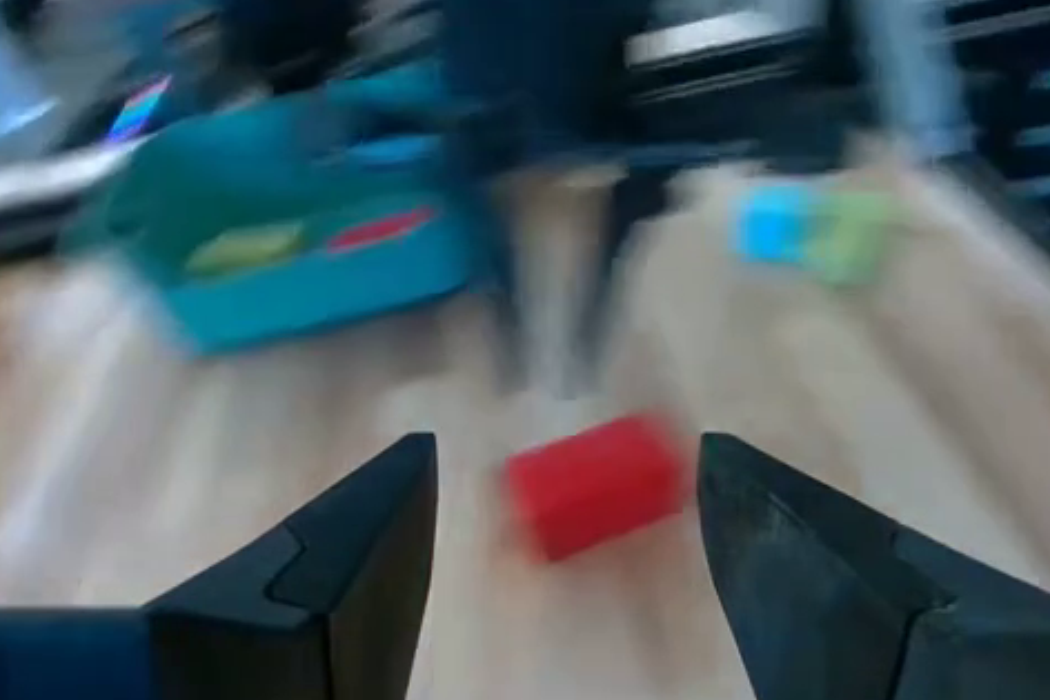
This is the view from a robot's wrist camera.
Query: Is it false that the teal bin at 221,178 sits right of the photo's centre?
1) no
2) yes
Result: 2) yes
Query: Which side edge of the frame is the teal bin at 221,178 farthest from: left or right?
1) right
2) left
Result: 1) right
